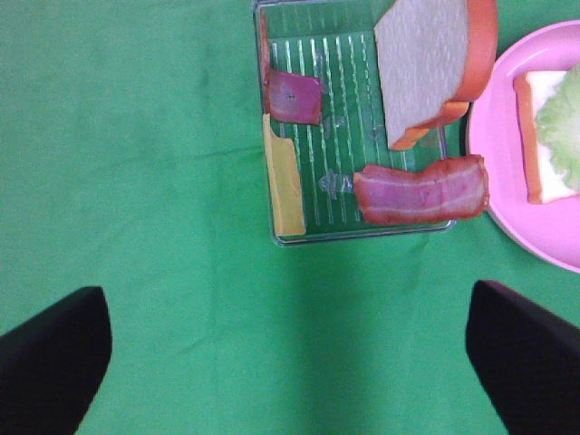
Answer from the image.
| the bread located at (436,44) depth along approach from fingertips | 19.9 cm. |
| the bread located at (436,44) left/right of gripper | Right. |
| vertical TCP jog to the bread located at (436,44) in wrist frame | 6.2 cm up. |
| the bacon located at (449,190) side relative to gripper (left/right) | Right. |
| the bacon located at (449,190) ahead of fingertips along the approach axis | 19.8 cm. |
